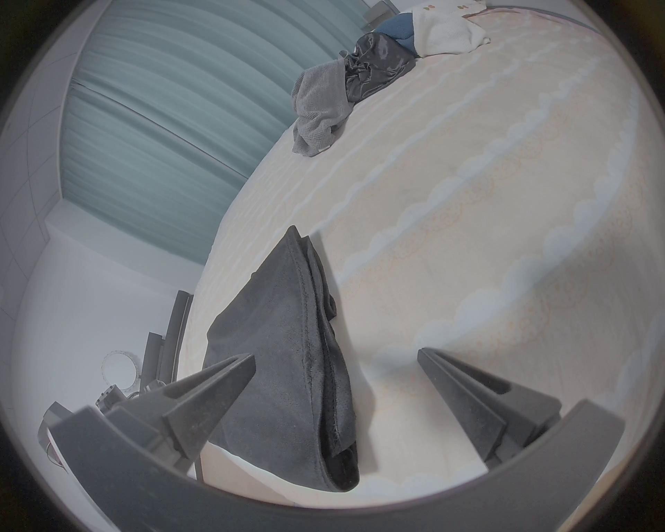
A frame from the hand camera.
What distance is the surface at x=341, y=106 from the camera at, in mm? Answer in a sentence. The distance from the camera to the surface at x=341, y=106 is 282mm.
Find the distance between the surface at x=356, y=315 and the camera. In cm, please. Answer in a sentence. In camera coordinates, the surface at x=356, y=315 has a depth of 12.4cm.
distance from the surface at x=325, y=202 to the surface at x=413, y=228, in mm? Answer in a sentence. The Euclidean distance from the surface at x=325, y=202 to the surface at x=413, y=228 measures 126mm.
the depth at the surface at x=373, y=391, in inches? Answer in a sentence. From the lens, the surface at x=373, y=391 is about 3.6in away.
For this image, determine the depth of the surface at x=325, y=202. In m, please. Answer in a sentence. The surface at x=325, y=202 lies at roughly 0.212m from the camera.
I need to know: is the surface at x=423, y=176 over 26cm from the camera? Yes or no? no
